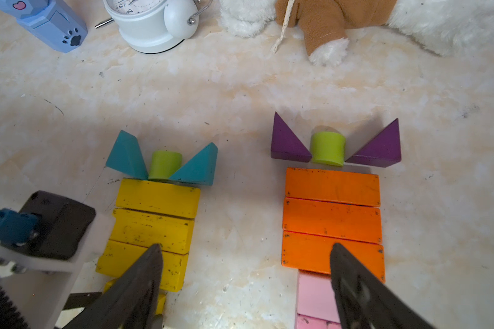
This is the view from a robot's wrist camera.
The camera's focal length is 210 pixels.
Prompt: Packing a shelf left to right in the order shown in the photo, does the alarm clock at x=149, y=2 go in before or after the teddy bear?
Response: Before.

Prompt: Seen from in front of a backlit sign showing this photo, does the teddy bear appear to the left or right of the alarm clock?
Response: Right.

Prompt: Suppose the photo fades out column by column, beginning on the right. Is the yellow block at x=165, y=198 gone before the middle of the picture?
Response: No.

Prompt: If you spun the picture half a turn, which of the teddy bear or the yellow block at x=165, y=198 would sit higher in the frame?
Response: The yellow block.

